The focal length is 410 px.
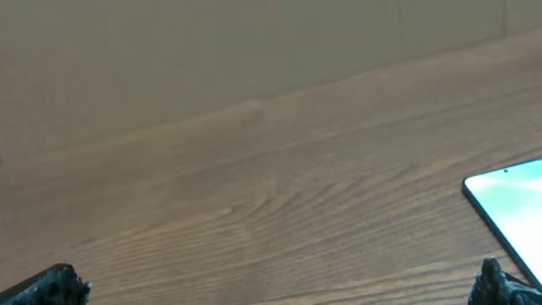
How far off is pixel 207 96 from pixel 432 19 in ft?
1.164

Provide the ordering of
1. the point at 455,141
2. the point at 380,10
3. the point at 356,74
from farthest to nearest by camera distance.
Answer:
the point at 356,74, the point at 380,10, the point at 455,141

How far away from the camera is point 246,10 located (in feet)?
1.901

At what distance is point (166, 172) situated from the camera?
525 millimetres

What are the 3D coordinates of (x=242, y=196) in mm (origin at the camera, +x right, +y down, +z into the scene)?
(-30, 46, 436)

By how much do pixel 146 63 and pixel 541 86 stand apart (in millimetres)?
525

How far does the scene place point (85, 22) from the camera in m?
0.591

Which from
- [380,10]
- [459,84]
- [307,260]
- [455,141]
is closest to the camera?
[307,260]

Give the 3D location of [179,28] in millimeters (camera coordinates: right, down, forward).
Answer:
(-133, -180, 594)

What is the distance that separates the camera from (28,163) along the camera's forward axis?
0.681m

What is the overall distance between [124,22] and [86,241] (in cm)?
31.7

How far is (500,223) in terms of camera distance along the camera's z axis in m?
0.300

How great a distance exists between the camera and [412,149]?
418 millimetres

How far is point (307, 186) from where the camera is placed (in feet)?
1.367

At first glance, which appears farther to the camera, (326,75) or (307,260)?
(326,75)

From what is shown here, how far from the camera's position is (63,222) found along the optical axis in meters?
0.493

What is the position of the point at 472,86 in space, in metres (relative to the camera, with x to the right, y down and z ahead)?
(0.247, -0.081, 0.492)

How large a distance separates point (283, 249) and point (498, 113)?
27.7cm

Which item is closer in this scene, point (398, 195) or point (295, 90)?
point (398, 195)

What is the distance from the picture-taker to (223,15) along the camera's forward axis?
583mm

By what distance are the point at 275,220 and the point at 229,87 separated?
30.7 cm

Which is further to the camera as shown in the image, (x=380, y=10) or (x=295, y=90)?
(x=295, y=90)

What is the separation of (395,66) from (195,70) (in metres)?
0.300
